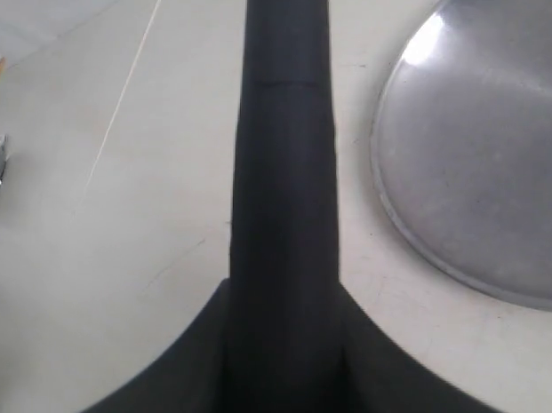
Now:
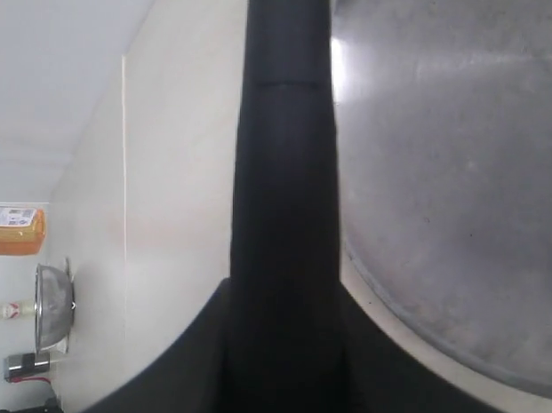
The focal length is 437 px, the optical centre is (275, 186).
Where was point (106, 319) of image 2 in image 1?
[49, 202]
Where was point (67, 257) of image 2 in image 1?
[7, 134]
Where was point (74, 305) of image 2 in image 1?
[0, 183]
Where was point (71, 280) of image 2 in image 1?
[5, 158]
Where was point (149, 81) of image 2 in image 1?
[197, 1]
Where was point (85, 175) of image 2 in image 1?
[69, 63]
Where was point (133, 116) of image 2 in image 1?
[162, 27]
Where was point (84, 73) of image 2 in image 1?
out of view
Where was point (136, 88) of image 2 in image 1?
[177, 2]
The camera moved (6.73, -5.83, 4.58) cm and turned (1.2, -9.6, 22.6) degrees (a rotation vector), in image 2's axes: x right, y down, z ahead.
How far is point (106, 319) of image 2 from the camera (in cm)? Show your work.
Match in image 1: (49, 202)
Lens distortion: small
Without the rotation = (49, 202) rotated by (-1.2, 9.6, -22.6) degrees = (156, 276)
Disparity in x = 156 - 106 = 50 px
Pixels from centre = 156 - 275 = -119 px
Depth = (focal length · move right - pixels from centre · move ahead) / disparity = (437 · 6.73 - (-119) · 4.58) / 50 = (2941.01 - (-545.02)) / 50 = 3486.03 / 50 = 69.7 cm
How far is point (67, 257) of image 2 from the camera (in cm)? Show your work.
Match in image 1: (7, 134)
Lens distortion: small
Without the rotation = (7, 134) rotated by (-1.2, 9.6, -22.6) degrees = (100, 232)
Disparity in x = 100 - 67 = 33 px
Pixels from centre = 100 - 275 = -175 px
Depth = (focal length · move right - pixels from centre · move ahead) / disparity = (437 · 6.73 - (-175) · 4.58) / 33 = (2941.01 - (-801.5)) / 33 = 3742.51 / 33 = 113.4 cm
